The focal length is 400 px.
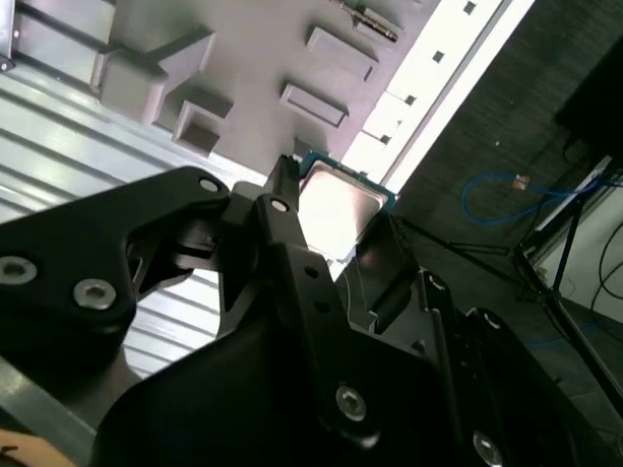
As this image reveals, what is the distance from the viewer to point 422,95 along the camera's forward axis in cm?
34.4

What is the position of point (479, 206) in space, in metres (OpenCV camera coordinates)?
(0.564, -0.091, 1.356)

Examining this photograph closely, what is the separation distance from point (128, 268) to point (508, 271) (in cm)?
155.9

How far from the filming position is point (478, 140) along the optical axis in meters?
1.23

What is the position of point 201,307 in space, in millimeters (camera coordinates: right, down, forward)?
(-133, 90, 486)

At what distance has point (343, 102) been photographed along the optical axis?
0.34 metres

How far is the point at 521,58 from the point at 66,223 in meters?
1.29

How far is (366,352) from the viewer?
0.08 m

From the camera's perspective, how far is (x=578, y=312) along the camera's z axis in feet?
4.83

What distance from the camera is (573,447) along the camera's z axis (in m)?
0.08

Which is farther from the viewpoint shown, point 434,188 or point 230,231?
point 434,188

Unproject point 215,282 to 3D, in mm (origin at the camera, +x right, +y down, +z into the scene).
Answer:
(-110, 57, 464)

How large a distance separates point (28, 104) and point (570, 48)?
4.108 ft

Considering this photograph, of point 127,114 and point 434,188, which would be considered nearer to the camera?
point 127,114

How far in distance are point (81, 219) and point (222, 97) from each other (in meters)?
0.29

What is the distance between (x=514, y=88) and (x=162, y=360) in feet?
3.75

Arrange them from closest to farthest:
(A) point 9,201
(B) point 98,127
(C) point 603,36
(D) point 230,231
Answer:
1. (D) point 230,231
2. (B) point 98,127
3. (A) point 9,201
4. (C) point 603,36

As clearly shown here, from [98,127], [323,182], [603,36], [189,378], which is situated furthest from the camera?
[603,36]

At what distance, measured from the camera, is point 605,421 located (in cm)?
199.2

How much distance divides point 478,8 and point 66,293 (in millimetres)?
348

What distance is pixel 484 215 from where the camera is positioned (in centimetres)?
137.1

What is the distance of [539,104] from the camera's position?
115.9 centimetres

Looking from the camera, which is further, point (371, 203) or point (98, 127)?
point (98, 127)
